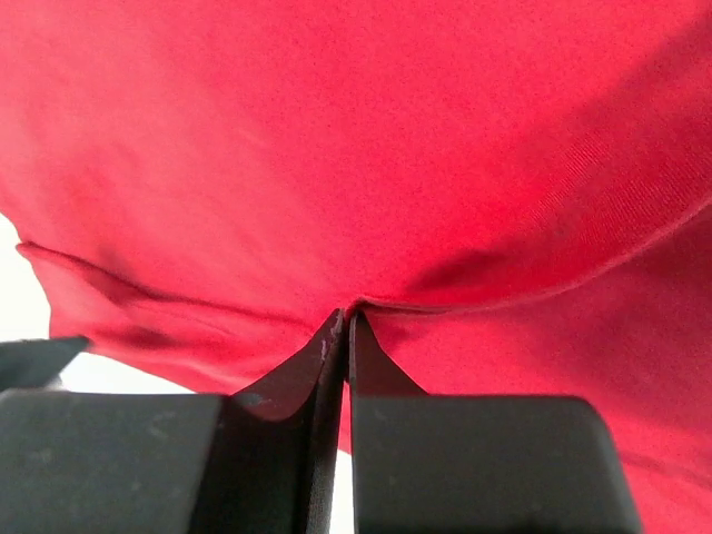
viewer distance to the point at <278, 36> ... 6.9 inches
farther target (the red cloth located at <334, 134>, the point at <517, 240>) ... the red cloth located at <334, 134>
